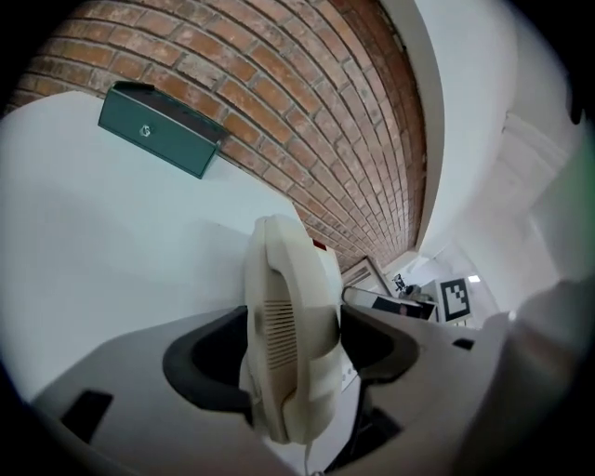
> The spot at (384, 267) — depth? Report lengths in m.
2.332
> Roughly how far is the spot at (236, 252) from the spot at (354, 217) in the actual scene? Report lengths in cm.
75.2
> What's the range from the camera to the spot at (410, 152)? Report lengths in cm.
54.2
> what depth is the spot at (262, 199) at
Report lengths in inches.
14.9
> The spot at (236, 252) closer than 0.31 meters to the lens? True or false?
true
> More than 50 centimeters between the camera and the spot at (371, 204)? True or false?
true
